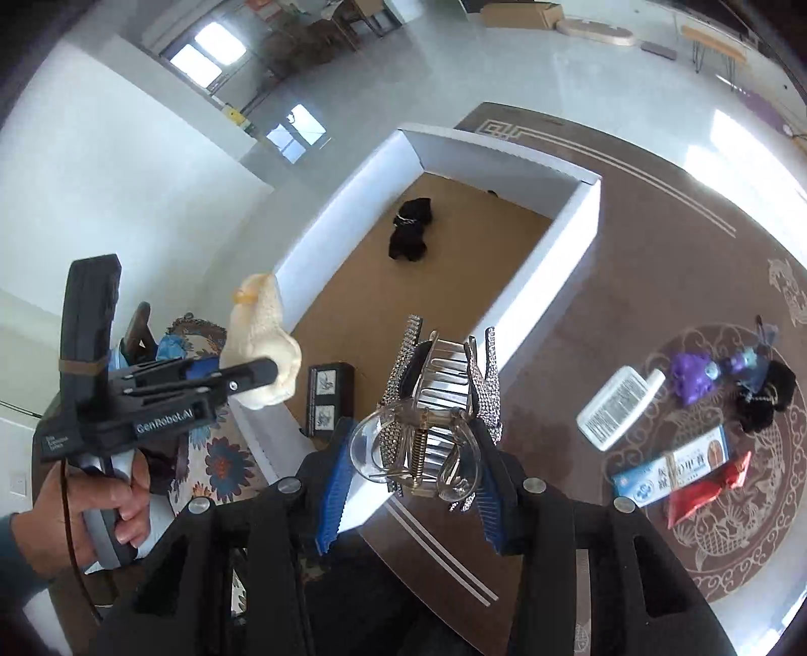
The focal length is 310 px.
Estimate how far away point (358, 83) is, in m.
1.922
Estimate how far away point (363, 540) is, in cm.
36.8
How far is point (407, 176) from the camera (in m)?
0.463
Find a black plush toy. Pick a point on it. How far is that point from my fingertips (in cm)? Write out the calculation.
Where the fingertips would meet: at (411, 432), depth ≈ 12.9 cm
Black plush toy: at (413, 217), depth ≈ 41.4 cm
Forward = object depth − fingertip depth = 41.4 − 12.9 = 28.5 cm
Right of the fingertips ≈ 0.5 cm
Down from the fingertips ≈ -21.9 cm
Distance = √(forward² + right² + down²) = √(28.5² + 0.5² + (-21.9)²) = 35.9 cm
